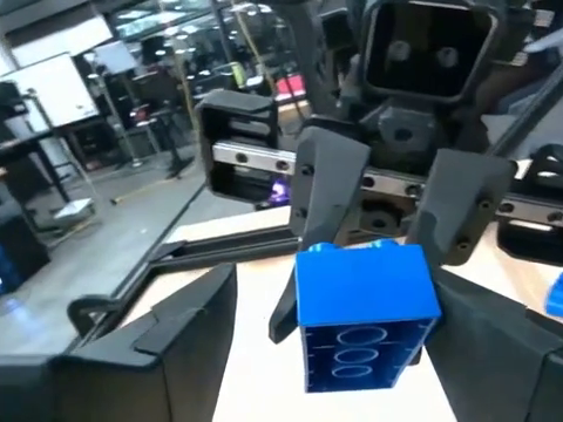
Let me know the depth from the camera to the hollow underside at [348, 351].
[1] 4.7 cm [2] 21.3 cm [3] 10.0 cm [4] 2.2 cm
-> [3]
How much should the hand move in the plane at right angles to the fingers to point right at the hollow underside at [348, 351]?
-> right: 0.6 cm, down: 1.3 cm
